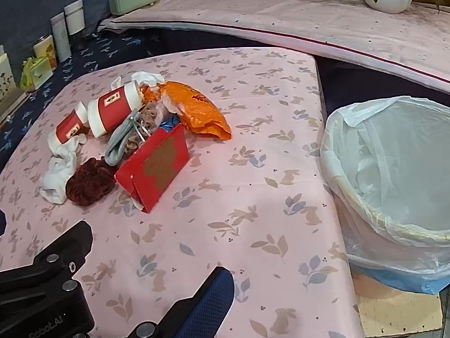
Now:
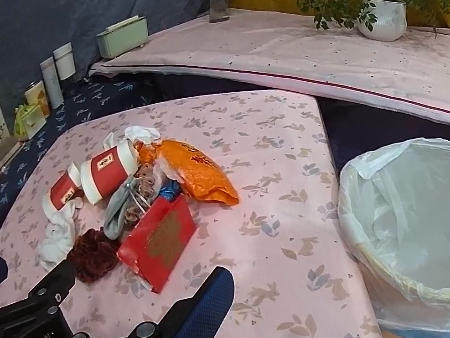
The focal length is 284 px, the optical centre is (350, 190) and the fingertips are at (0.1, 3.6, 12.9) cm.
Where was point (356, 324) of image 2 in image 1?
[324, 248]
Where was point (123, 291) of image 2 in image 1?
[116, 212]
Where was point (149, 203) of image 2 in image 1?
[149, 133]
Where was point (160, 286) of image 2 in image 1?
[150, 206]
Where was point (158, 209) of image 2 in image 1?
[157, 139]
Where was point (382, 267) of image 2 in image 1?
[354, 199]
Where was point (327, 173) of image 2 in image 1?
[315, 119]
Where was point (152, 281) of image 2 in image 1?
[144, 202]
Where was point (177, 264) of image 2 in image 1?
[169, 187]
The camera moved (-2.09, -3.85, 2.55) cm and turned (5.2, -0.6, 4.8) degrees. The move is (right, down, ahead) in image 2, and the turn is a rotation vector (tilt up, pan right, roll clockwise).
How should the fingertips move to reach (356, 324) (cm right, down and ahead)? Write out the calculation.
Same point in image 1: (324, 248)
Lens distortion: too large to triangulate
Depth by eye ≈ 23.0 cm
Right of the camera ≈ 0.5 cm
Down from the camera ≈ 11.8 cm
Offset = (right, down, depth) − fingertips = (0.5, 11.8, 23.0) − (0.1, 3.6, 12.9) = (0.4, 8.2, 10.1) cm
Would closing now pinch that exact spot? no
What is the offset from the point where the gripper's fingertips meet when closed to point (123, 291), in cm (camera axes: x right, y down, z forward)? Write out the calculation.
Same point in image 1: (116, 212)
Lens distortion: too large to triangulate
Depth by eye ≈ 21.3 cm
Right of the camera ≈ -23.9 cm
Down from the camera ≈ 10.7 cm
Offset = (right, down, depth) − fingertips = (-23.9, 10.7, 21.3) − (0.1, 3.6, 12.9) = (-24.0, 7.1, 8.4) cm
Would closing now pinch that exact spot? no
